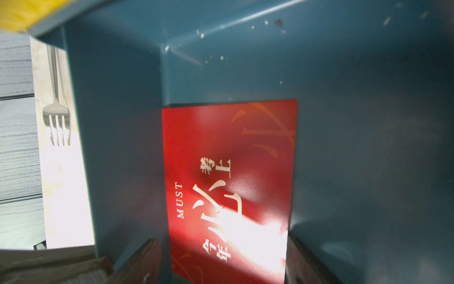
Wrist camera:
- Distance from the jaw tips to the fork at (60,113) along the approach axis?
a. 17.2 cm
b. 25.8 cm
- a.
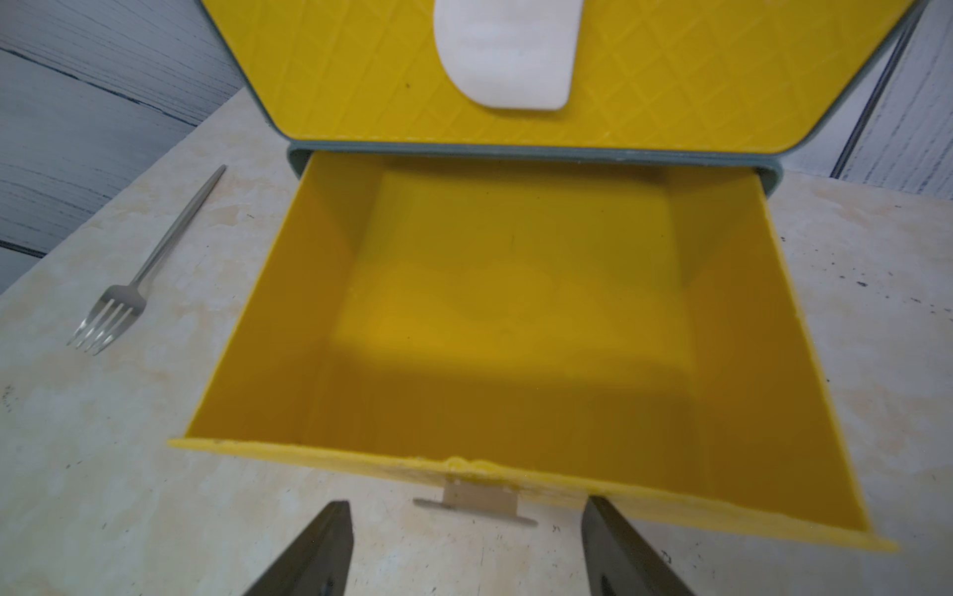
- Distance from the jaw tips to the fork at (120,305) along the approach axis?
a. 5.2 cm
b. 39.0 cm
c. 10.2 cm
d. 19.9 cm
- d.
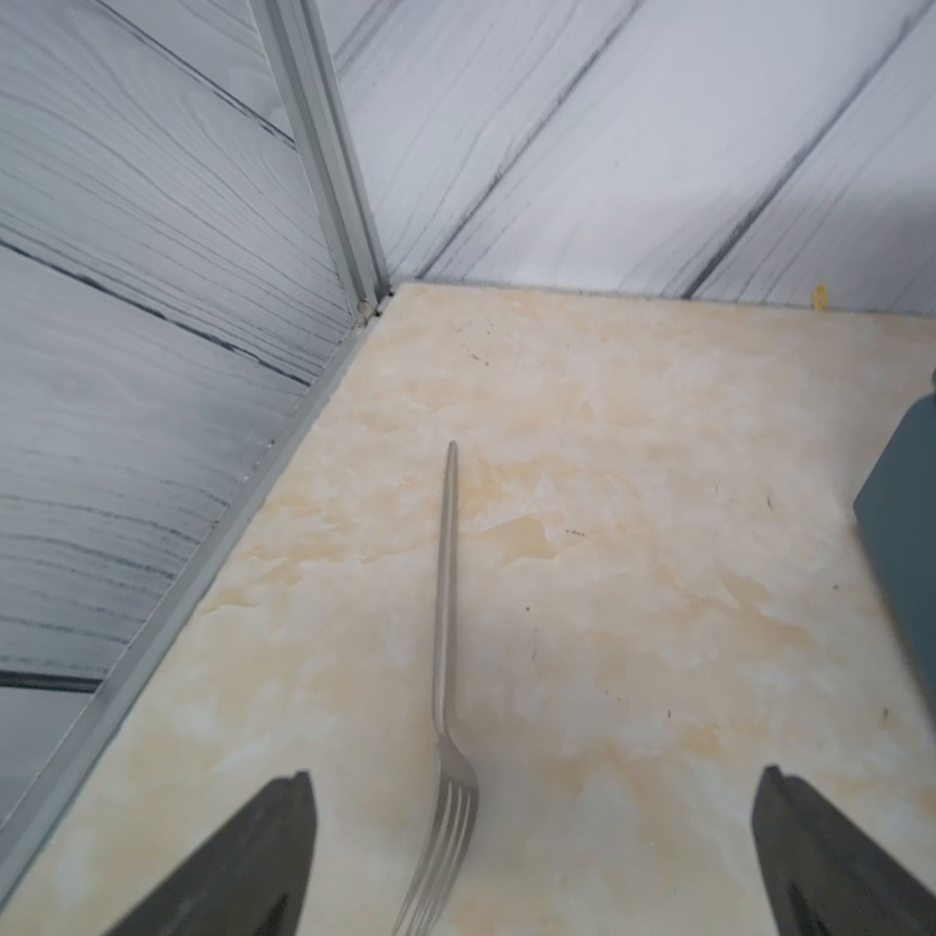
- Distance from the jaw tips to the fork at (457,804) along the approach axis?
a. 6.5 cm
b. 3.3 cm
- a.
